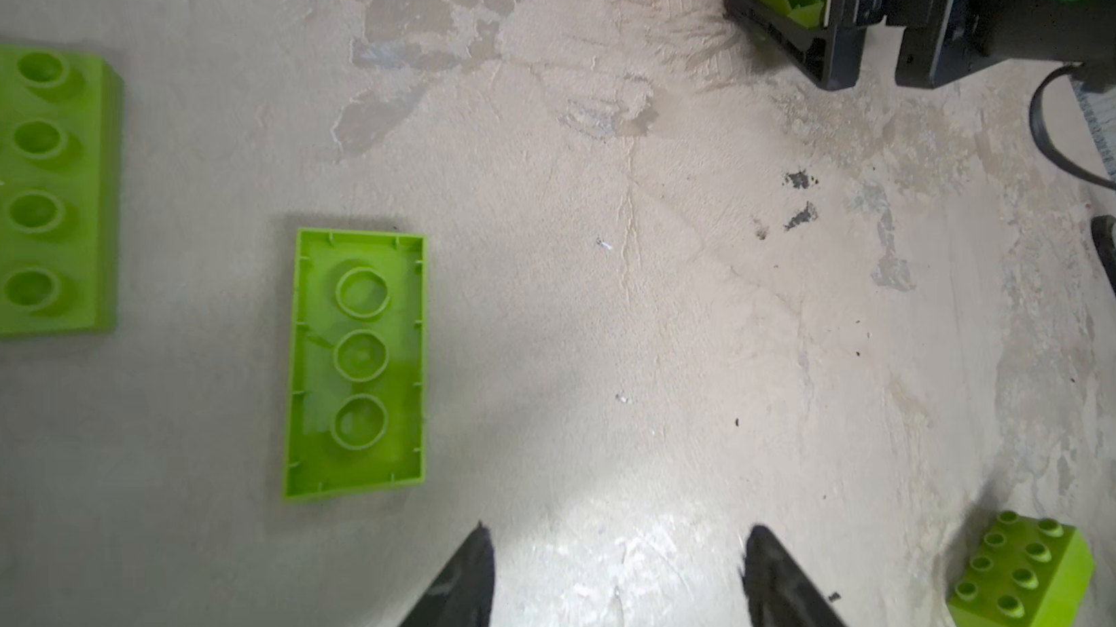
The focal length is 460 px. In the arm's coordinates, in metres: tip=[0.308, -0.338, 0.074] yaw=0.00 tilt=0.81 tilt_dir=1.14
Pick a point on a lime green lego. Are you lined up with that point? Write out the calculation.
Lime green lego: pixel (1018, 592)
Going straight down, the gripper lands at: (539, 501)
Error right in the picture: about 0.211 m
Error up in the picture: about -0.047 m
Picture right, in the arm's axes = (cos(yaw), sin(yaw)) = (cos(0.00), sin(0.00)) = (1.000, 0.000)
Picture up, in the arm's axes = (-sin(yaw), cos(yaw)) = (0.000, 1.000)
Move = error right * picture right + error up * picture up = 0.211 * (1.000, 0.000) + (-0.047) * (0.000, 1.000) = (0.211, -0.047) m
Goal = tip + move = (0.308, -0.338) + (0.211, -0.047) = (0.519, -0.385) m
Length of the move = sqrt(0.211^2 + (-0.047)^2) = 0.216 m
Lined up (within 0.02 m)? 0.216 >= 0.02, so no
